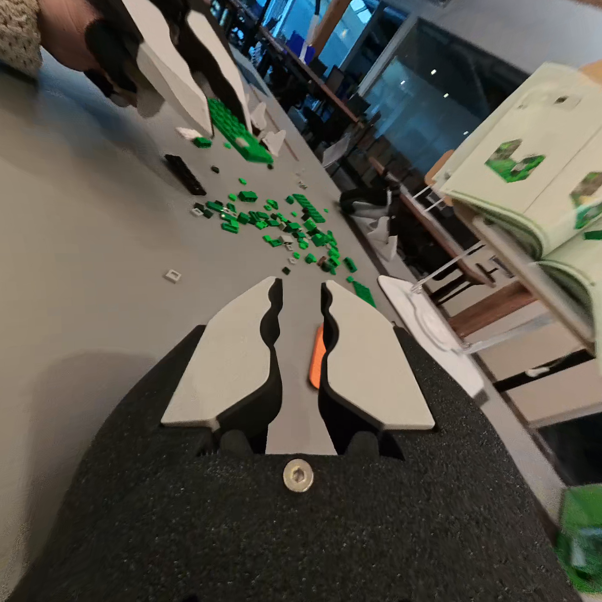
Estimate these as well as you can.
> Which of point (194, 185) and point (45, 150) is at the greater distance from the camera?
Point (194, 185)
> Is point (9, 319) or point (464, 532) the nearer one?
Point (464, 532)
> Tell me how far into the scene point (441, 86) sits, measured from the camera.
406.7 cm
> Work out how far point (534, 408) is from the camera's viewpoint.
287.0 cm
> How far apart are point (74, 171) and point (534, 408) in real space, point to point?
410.7 cm
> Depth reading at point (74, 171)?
17.9 cm
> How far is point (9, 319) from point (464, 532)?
17.3 cm
